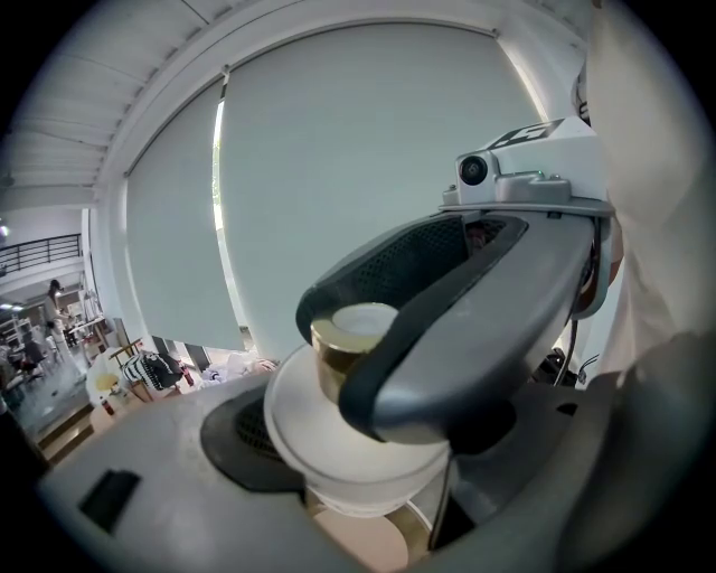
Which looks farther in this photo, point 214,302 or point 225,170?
point 214,302

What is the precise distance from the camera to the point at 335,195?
0.63 meters

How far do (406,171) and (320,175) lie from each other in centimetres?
34.9

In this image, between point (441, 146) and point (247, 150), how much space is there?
2.939 feet

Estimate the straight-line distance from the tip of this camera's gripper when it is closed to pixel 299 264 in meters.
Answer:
0.67

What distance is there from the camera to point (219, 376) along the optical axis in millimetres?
939

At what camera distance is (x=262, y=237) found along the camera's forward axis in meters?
0.69

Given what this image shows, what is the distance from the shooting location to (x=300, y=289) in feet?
2.38

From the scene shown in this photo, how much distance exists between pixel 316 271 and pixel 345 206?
0.29 meters

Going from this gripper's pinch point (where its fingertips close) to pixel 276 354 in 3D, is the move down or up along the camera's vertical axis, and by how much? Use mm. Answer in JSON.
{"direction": "down", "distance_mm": 320}

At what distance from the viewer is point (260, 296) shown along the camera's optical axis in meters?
0.76

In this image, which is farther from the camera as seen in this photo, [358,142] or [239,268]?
[239,268]

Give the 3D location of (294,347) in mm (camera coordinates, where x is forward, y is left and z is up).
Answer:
(791, 329, -315)

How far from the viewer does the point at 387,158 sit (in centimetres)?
57.8

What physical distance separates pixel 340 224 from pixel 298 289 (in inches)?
13.30

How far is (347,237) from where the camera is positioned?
661mm

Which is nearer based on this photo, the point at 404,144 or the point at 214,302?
the point at 404,144

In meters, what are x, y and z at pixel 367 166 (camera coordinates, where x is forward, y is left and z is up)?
(0.592, -0.029, 0.475)

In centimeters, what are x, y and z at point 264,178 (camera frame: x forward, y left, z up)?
(63.4, 43.5, 48.7)

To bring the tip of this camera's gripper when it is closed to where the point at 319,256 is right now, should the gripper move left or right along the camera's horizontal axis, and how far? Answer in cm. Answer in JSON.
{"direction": "left", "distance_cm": 17.8}

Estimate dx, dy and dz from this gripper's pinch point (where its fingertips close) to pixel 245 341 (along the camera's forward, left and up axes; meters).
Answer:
(0.713, 0.656, -0.269)

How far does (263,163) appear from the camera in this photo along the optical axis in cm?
61.9

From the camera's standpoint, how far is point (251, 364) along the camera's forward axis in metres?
0.78

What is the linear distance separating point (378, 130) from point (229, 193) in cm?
75.9
